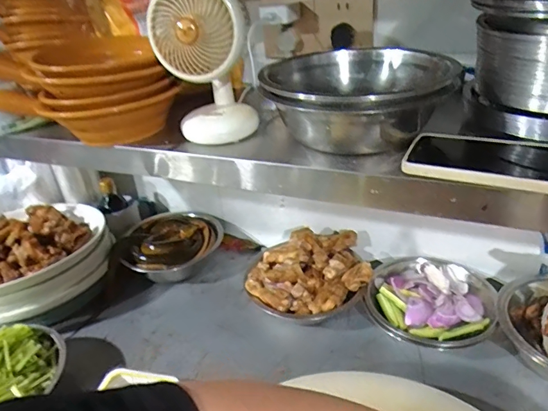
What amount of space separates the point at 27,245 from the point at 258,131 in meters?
0.458

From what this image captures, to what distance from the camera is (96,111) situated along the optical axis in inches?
17.91

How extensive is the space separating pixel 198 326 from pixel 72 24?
48.3 centimetres

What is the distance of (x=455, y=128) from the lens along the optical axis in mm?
501

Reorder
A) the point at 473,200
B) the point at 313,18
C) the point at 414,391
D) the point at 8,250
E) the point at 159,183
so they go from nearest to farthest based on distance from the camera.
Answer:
the point at 473,200 < the point at 414,391 < the point at 313,18 < the point at 8,250 < the point at 159,183

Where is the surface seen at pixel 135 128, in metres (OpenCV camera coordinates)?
(-0.169, -0.093, 0.512)

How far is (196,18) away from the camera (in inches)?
15.93

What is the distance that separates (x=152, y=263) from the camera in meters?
0.759

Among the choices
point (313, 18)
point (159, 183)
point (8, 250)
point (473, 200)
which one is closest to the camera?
point (473, 200)

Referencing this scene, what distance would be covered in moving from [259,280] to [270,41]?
36.9 cm

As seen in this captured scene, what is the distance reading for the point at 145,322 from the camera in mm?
720

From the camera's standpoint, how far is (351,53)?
0.490m

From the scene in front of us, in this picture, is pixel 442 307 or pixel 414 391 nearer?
pixel 414 391

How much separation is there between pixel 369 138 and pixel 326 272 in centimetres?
29.5

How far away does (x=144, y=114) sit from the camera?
19.55 inches

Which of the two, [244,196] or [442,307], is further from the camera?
[244,196]

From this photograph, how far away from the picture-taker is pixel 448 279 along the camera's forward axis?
0.679 m

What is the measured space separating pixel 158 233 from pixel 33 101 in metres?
0.380

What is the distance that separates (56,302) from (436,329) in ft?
1.933

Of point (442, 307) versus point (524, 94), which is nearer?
point (524, 94)

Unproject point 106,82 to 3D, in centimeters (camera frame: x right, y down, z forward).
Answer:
(-17.1, -12.5, 42.8)

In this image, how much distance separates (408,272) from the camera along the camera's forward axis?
2.258ft

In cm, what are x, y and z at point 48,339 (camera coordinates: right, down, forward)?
(-32.9, 19.5, 61.3)
